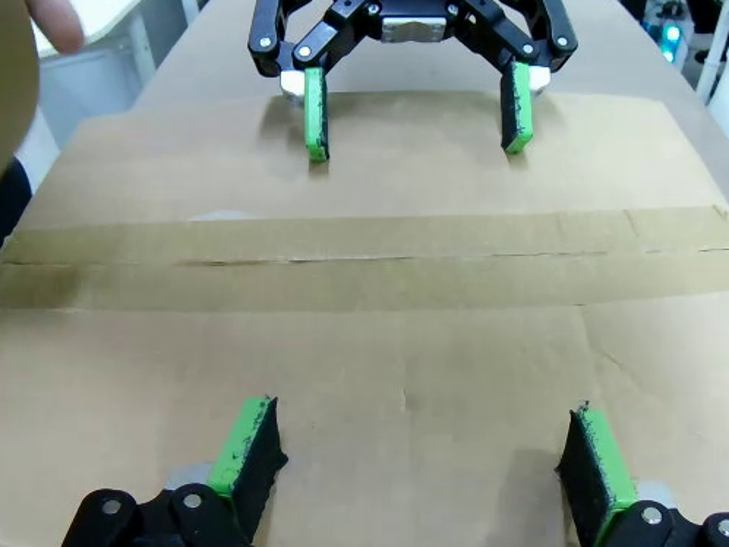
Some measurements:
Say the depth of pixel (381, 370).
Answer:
The camera is 0.17 metres from pixel (381, 370).
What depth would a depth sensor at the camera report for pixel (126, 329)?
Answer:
Maybe 0.19 metres.
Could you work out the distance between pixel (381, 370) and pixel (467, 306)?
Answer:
Somewhere around 0.04 metres.
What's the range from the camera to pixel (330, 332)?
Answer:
About 0.18 metres from the camera.
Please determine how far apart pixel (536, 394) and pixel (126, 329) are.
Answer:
Roughly 0.15 metres in a straight line.
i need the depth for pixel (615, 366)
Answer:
Close to 0.16 metres.
